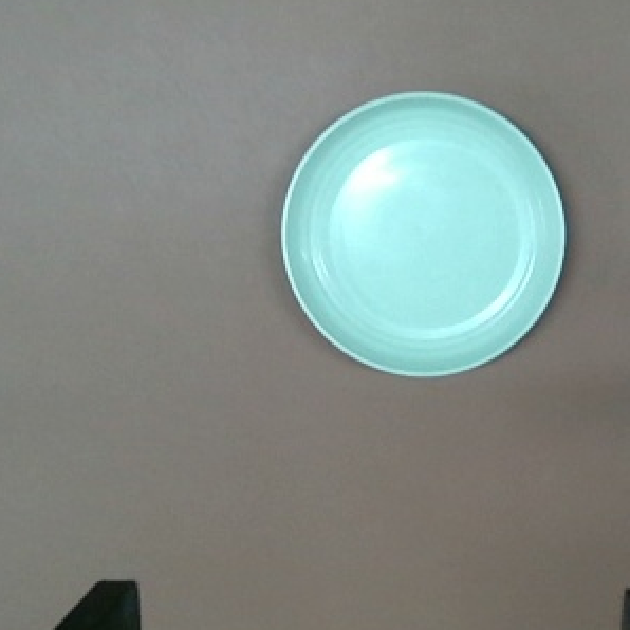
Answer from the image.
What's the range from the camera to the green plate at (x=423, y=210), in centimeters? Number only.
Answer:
59.4
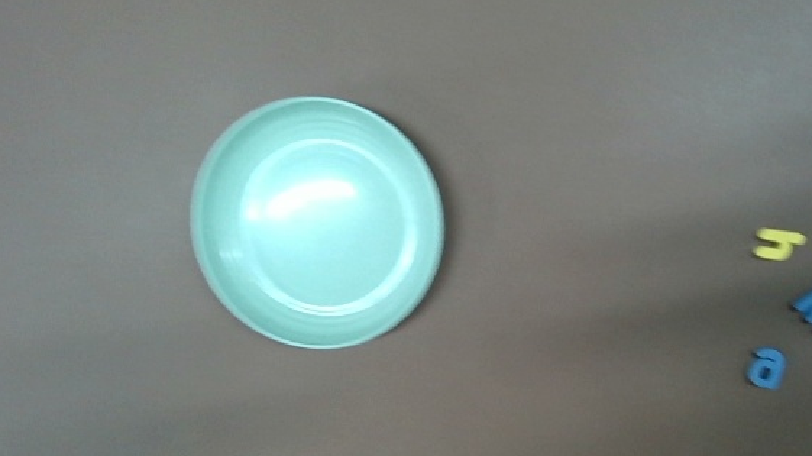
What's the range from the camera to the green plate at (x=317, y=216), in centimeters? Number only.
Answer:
46.3
